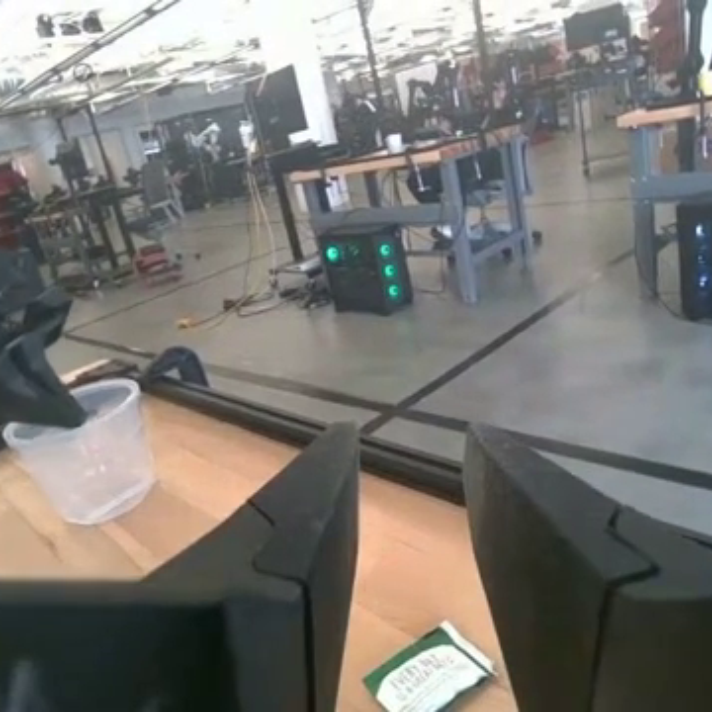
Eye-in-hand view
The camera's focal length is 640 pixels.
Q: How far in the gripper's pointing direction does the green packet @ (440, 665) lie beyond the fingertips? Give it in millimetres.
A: To be level with the green packet @ (440, 665), the gripper must still advance 133 millimetres.
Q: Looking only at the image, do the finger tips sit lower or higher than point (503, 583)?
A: In the image, the finger tips appear higher than point (503, 583).
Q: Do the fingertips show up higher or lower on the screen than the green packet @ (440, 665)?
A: In the picture, the fingertips appear higher than the green packet @ (440, 665).
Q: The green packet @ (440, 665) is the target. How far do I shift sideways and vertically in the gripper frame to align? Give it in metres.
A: Aligning the claw with the green packet @ (440, 665) in the gripper frame takes 0.032 metres to the right and 0.186 metres down.
